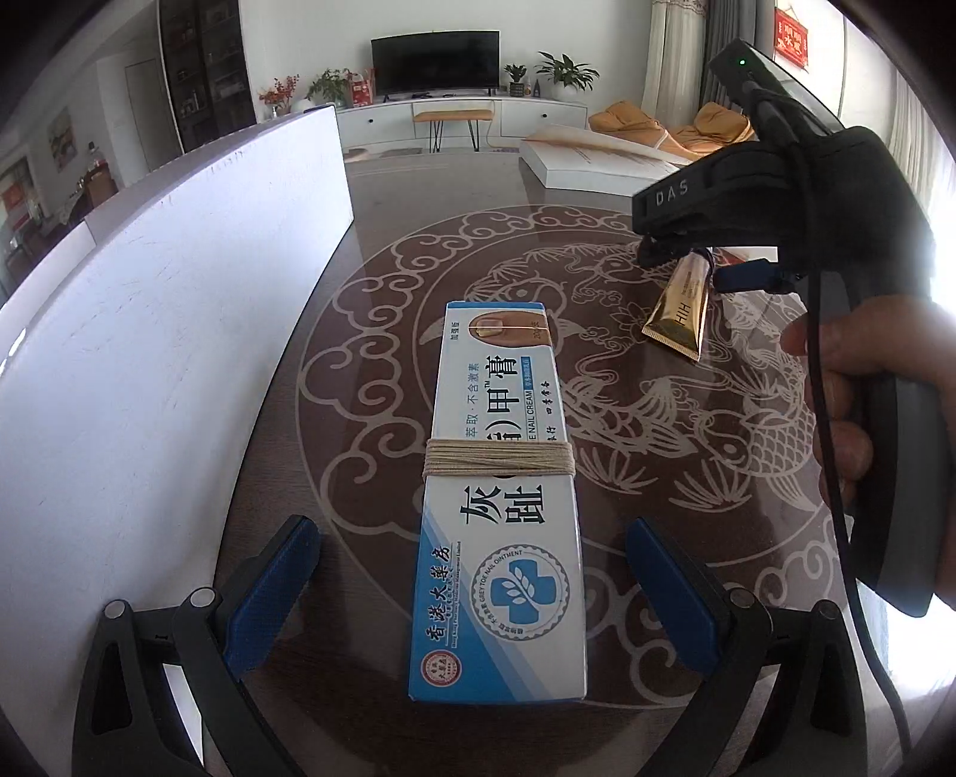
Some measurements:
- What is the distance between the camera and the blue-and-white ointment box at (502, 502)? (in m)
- Looks like 0.095 m.
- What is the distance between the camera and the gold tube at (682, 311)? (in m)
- Looks like 0.172 m.
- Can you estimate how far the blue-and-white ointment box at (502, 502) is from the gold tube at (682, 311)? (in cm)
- Roughly 15.5 cm.
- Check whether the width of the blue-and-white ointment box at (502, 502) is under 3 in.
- Yes
